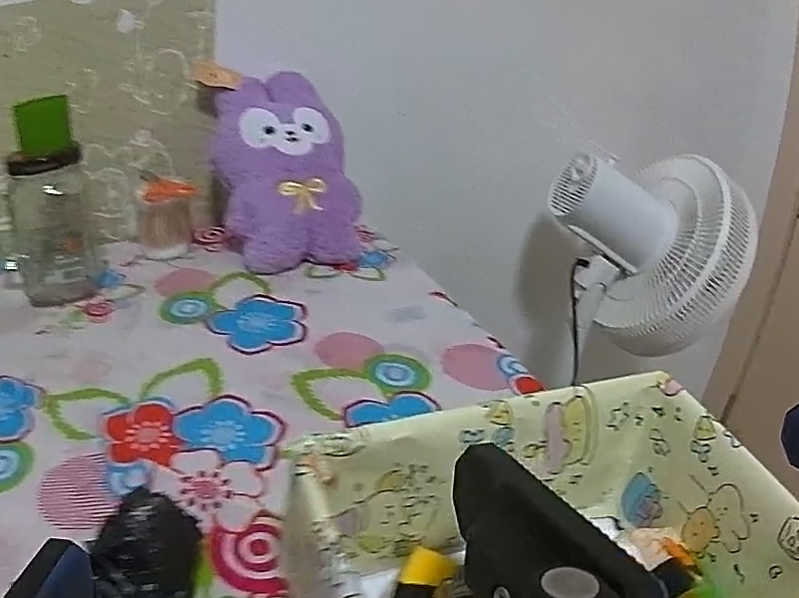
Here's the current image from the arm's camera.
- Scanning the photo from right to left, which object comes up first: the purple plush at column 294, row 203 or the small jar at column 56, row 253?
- The purple plush.
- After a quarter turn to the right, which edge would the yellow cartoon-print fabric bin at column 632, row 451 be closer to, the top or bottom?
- Bottom.
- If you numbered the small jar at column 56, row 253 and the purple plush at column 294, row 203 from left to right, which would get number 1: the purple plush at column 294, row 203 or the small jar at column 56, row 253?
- The small jar.
